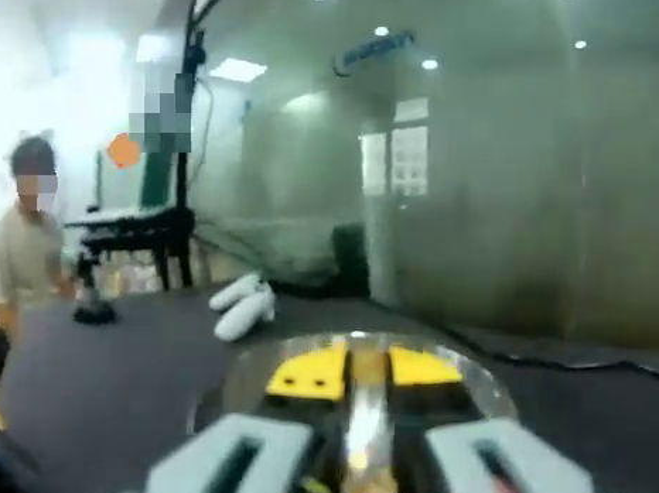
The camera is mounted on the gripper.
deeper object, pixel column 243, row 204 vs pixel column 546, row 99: pixel column 243, row 204
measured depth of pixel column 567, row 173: 307 mm
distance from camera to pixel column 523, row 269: 384 mm
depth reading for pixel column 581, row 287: 311 mm
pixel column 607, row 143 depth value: 249 mm
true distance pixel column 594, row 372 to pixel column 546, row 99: 387 mm
